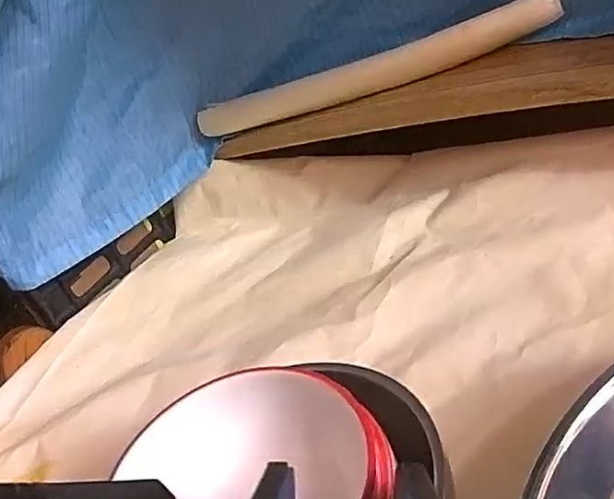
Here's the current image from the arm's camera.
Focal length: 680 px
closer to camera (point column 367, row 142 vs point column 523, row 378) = point column 523, row 378
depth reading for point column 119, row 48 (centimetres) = 41
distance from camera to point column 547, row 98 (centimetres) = 31
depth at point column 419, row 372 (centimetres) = 28
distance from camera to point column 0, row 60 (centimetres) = 34
